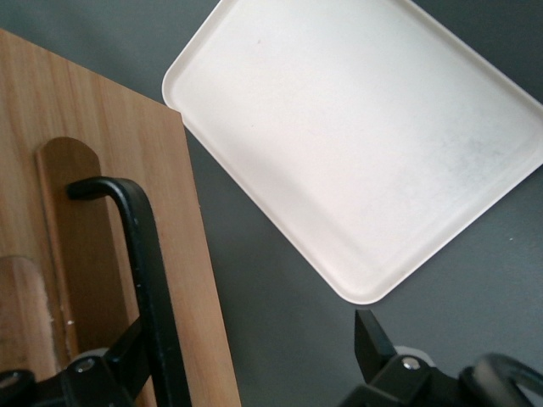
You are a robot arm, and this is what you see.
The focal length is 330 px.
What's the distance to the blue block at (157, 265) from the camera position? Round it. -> Blue block not found
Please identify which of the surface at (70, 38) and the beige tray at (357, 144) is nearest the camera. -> The beige tray at (357, 144)
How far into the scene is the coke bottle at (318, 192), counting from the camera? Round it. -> Not in this picture
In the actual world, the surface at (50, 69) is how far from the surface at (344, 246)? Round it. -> 0.31 m
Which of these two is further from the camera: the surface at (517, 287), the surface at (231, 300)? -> The surface at (231, 300)
